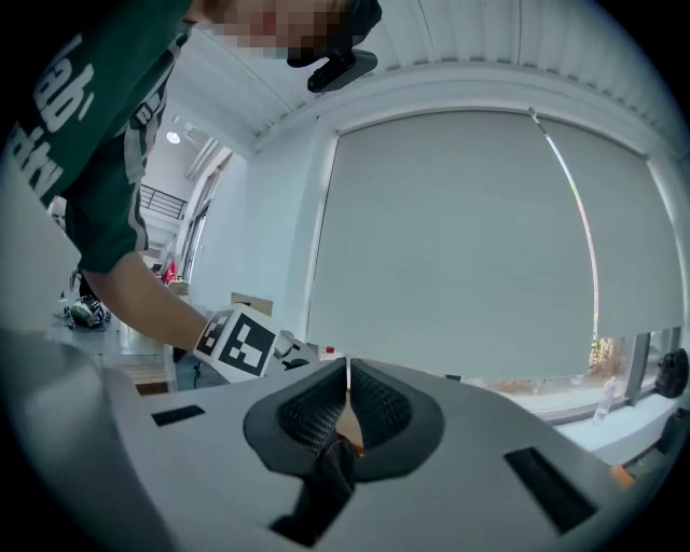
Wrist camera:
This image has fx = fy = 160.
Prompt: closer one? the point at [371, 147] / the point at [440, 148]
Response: point at [440, 148]

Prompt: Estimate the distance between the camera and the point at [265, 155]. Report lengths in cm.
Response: 169.3

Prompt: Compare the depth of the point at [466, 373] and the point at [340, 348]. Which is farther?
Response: point at [340, 348]

